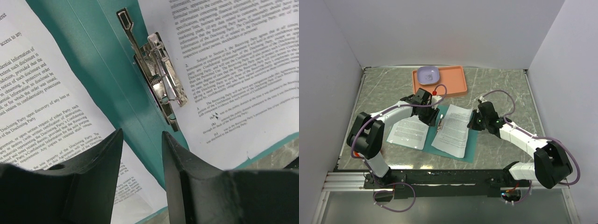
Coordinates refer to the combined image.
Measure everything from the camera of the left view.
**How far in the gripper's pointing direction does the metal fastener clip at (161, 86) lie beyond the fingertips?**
48 mm.

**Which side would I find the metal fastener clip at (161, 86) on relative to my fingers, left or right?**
Right.

